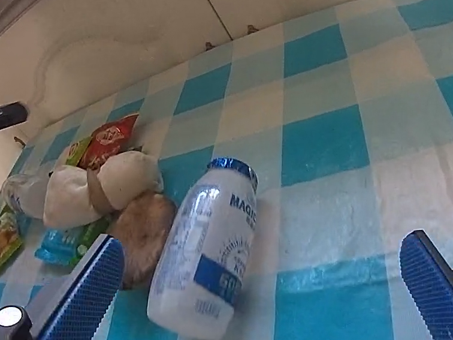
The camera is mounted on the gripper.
The yogurt bottle width?
A) 240 millimetres
B) 40 millimetres
C) 73 millimetres
D) 132 millimetres
B
What depth does the camera see the yogurt bottle at?
A) 80 millimetres
B) 151 millimetres
C) 43 millimetres
B
